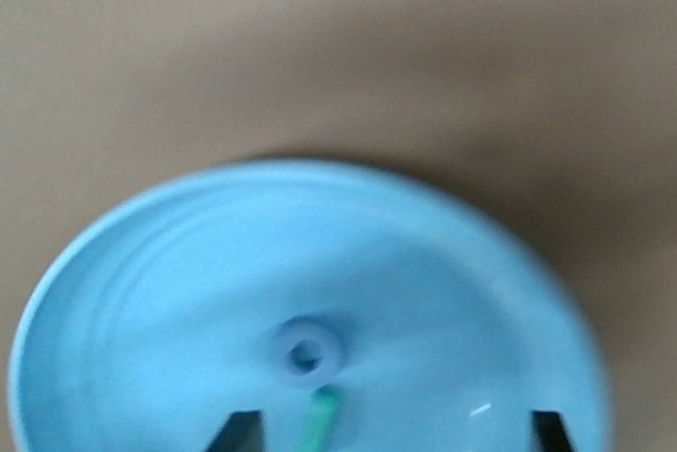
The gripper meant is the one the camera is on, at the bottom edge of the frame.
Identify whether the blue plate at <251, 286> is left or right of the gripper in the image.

Left

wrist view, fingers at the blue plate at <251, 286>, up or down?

Up

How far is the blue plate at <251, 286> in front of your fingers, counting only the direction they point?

2.3in

